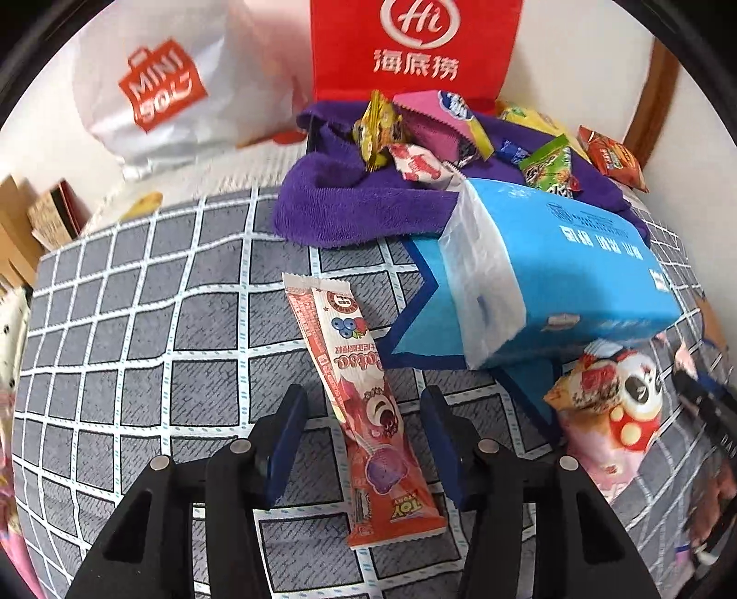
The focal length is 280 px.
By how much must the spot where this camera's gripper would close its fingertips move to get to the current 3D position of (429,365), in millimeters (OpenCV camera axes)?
(32, -14, 0)

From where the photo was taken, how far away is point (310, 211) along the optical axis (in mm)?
145

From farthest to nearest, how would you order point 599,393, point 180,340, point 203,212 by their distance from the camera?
point 203,212, point 180,340, point 599,393

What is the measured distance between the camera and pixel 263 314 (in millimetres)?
143

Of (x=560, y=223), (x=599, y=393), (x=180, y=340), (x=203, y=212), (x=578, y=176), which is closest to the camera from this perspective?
(x=599, y=393)

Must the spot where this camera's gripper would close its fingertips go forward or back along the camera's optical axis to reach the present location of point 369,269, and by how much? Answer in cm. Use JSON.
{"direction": "forward", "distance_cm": 2.7}

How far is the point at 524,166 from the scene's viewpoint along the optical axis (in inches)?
8.98

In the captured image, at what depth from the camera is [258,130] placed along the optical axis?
25.1 centimetres

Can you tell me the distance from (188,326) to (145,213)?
12.9cm

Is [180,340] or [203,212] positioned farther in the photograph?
[203,212]

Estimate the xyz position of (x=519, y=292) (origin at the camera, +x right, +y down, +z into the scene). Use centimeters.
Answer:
(5.6, -1.0, 9.0)

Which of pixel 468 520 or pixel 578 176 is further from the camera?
pixel 578 176

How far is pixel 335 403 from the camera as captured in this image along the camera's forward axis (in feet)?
0.34

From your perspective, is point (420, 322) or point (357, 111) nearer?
point (420, 322)

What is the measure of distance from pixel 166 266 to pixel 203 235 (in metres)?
0.03

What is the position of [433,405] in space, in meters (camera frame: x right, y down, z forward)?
(0.026, 0.031, 0.099)

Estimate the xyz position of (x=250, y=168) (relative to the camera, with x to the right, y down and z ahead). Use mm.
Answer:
(-106, -143, 224)

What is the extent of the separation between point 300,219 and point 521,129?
329 mm

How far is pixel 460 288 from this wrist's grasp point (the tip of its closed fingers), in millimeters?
74

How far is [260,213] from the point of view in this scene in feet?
0.57

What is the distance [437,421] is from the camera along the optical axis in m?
0.09

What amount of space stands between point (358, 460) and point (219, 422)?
6.6 centimetres

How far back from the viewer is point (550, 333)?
0.10m

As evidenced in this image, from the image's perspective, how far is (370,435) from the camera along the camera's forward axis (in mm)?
99

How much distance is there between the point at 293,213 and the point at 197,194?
0.427 ft

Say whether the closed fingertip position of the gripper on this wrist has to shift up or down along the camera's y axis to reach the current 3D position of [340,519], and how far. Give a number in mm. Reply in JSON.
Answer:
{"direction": "down", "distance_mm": 46}

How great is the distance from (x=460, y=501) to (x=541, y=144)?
411 millimetres
